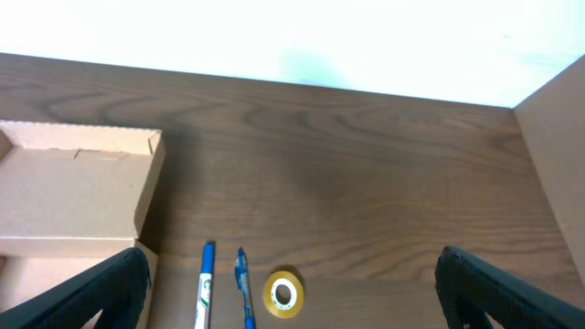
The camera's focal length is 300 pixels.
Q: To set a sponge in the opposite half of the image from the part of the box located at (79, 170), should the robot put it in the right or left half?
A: right
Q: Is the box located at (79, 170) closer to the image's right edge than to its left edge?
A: no
